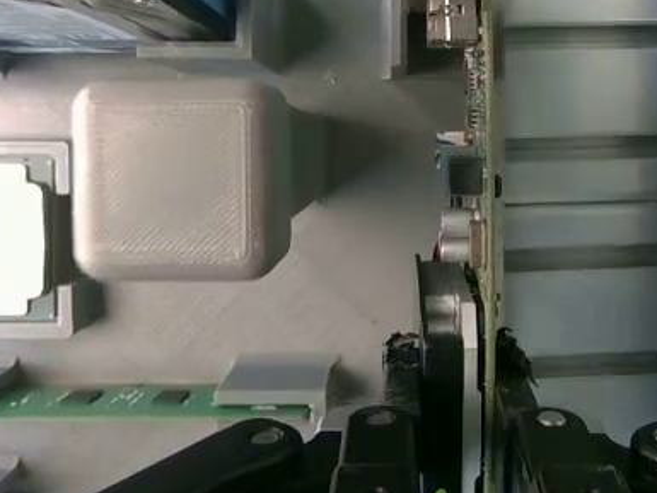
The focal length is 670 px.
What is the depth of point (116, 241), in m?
0.094
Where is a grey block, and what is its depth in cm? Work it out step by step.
Position in the image: (181, 161)
Edges: (76, 182), (291, 178)
Size in the image = sqrt((291 - 76)^2 + (182 - 178)^2) = 215 px
Actual size: about 3.0 cm
Distance = focal length * actual size / size in the image = 670 * 3.0 / 215 = 9.3 cm
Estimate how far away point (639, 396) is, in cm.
24.5
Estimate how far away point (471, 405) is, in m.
0.130
